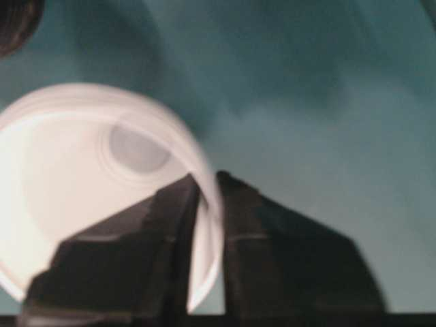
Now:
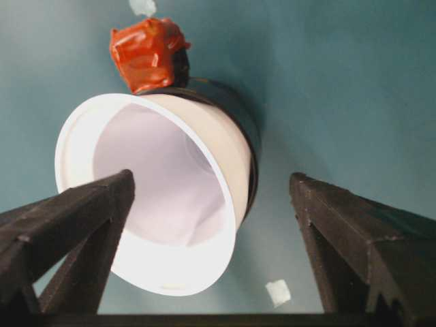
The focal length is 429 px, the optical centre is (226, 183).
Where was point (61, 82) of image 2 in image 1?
out of view
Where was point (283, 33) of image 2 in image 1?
out of view
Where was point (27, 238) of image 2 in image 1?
on the gripper
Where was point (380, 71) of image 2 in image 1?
out of view
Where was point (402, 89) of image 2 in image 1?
out of view
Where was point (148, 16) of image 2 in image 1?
out of view
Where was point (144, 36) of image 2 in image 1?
out of view
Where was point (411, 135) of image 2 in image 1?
out of view
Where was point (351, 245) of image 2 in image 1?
on the gripper
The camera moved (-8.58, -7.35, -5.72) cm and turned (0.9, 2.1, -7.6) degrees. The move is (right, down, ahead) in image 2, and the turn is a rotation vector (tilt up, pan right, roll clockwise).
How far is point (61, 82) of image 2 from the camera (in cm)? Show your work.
Match in image 1: out of view, so can't triangulate
Estimated depth ≈ 23.5 cm
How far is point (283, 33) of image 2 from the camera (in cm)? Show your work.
Match in image 1: out of view, so can't triangulate
Estimated depth ≈ 21.5 cm
